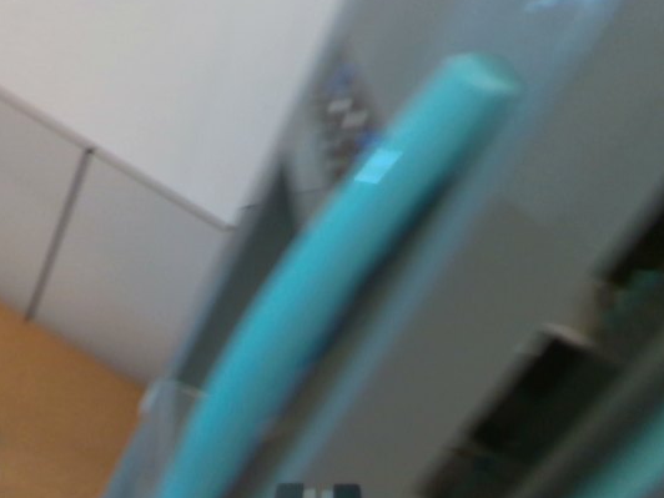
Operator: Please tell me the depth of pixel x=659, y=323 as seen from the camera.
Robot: About 34.2cm.
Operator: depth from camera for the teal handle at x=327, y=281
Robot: About 22.3cm.
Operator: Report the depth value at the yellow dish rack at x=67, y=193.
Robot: There isn't a yellow dish rack in this view.
